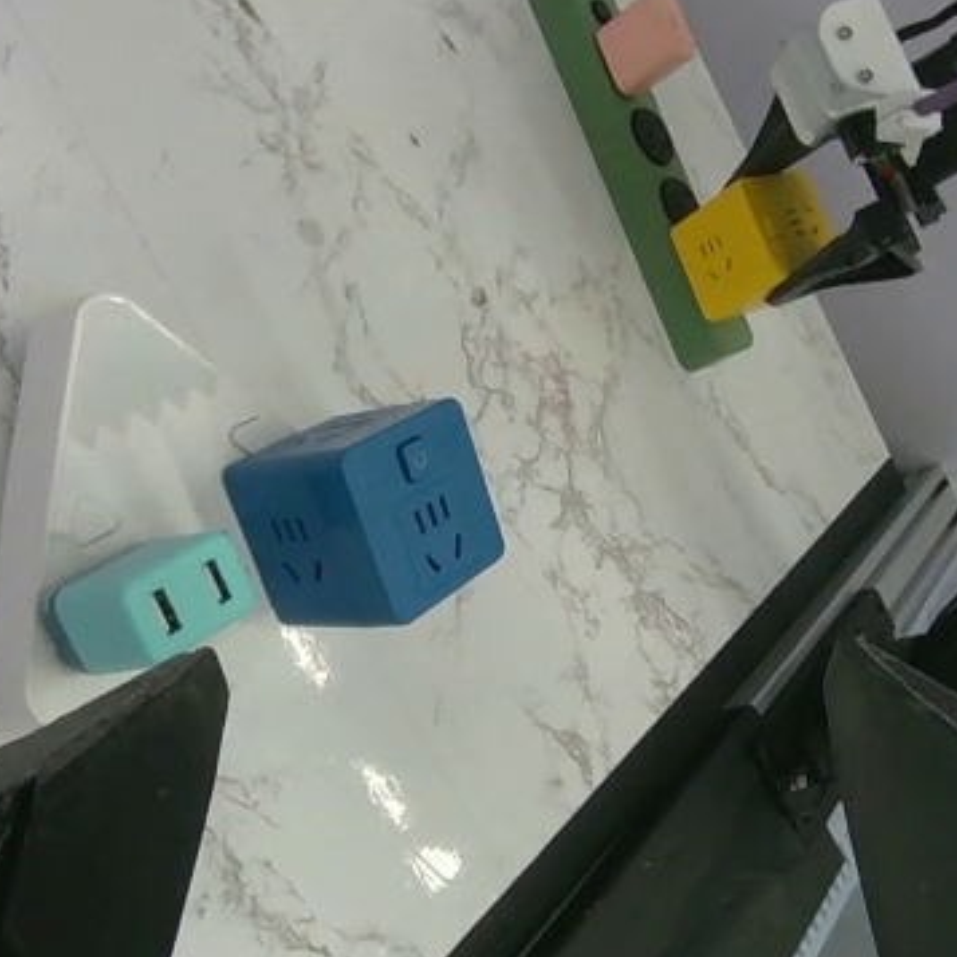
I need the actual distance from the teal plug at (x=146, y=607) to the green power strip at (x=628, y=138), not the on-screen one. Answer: About 0.448 m.
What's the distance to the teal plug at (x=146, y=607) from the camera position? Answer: The depth is 0.273 m.
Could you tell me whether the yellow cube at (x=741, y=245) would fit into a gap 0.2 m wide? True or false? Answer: True.
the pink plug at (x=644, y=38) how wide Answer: I'd estimate 0.048 m.
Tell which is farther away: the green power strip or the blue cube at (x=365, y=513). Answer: the green power strip
